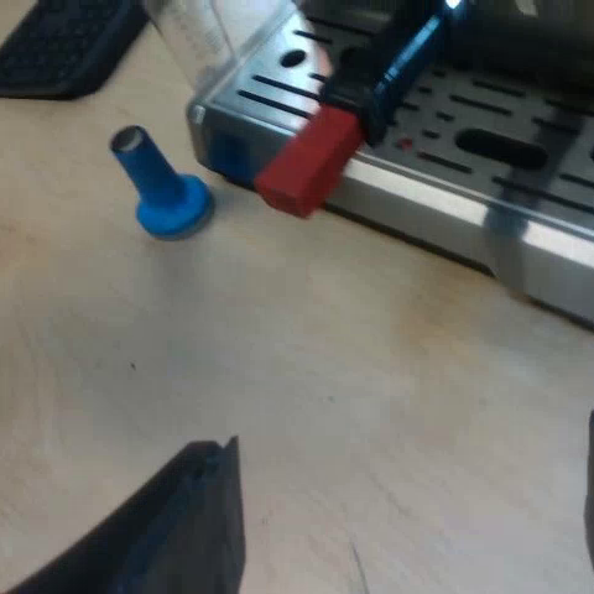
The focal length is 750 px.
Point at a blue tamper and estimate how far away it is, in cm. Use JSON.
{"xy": [162, 186], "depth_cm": 49.3}
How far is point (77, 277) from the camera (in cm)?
51.2
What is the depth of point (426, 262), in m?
0.463
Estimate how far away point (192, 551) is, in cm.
9.4
